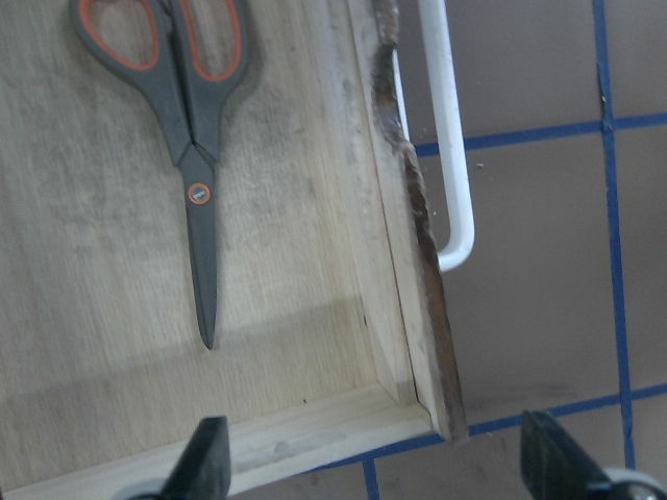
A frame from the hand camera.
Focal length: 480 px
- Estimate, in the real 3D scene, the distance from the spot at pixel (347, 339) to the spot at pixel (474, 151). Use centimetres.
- 19.8 centimeters
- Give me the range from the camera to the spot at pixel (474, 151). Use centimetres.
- 38.1 centimeters
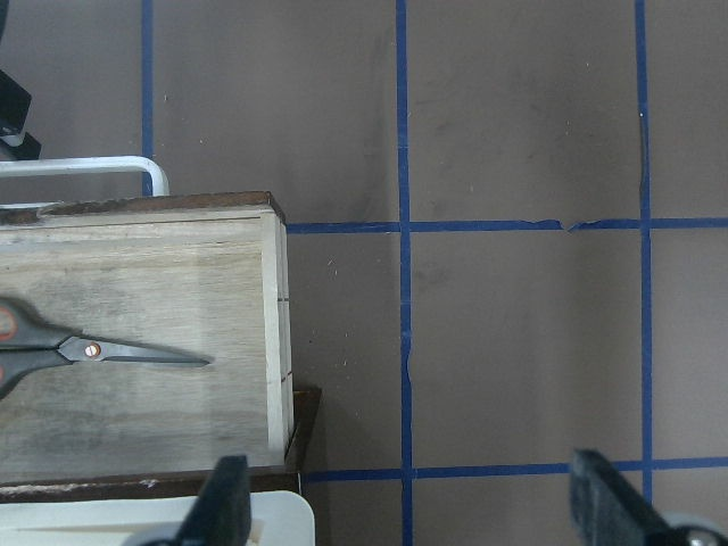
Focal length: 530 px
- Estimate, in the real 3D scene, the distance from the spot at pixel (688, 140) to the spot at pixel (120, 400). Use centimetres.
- 55.7 centimeters
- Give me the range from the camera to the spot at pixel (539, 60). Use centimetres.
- 51.0 centimeters
